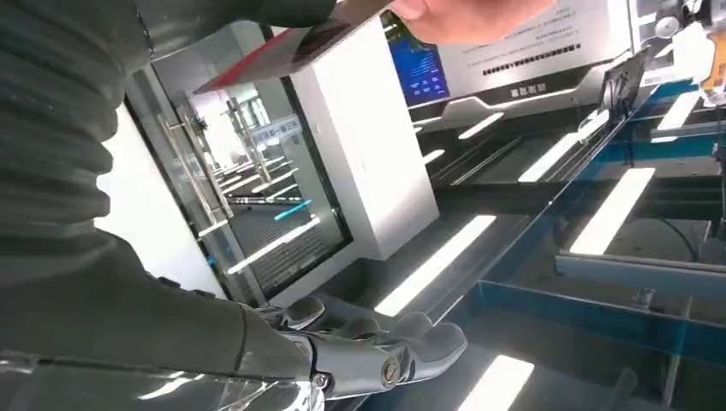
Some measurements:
**Question:** I'd like the distance from the camera to the spot at pixel (690, 20). (Unit: m) A rough figure will do. Just the number.
**Answer:** 1.5

